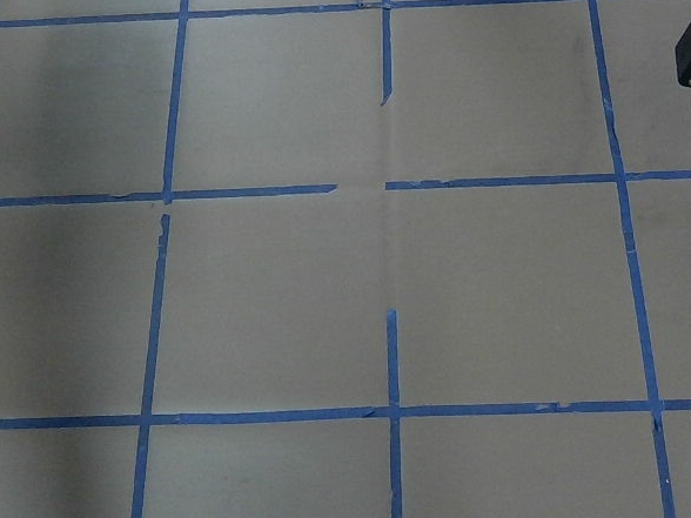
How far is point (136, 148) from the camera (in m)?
0.919
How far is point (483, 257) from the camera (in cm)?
84.5
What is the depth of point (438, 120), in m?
0.911
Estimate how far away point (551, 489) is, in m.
0.749
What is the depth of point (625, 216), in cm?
85.7
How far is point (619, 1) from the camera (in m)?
0.962
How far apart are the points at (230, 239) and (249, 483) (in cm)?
24.8
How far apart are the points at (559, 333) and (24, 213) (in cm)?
58.4
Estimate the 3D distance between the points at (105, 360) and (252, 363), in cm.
14.9
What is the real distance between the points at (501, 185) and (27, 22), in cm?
60.5
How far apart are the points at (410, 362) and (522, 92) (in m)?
0.332
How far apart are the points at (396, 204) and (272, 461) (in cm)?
28.6
